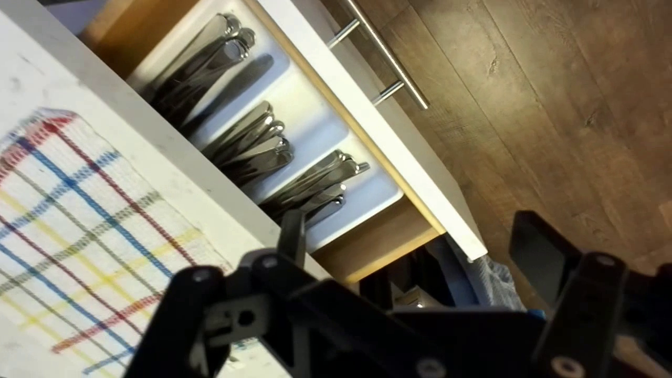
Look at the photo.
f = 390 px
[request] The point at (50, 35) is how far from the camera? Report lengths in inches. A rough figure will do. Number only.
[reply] 11
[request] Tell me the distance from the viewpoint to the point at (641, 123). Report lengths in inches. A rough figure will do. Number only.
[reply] 46
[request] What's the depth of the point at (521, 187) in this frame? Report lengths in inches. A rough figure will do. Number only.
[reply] 52
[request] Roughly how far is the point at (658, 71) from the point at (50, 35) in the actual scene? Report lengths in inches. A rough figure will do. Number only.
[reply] 56
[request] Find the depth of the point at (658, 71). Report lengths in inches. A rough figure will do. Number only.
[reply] 43
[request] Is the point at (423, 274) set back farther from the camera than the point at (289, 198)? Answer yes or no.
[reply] yes
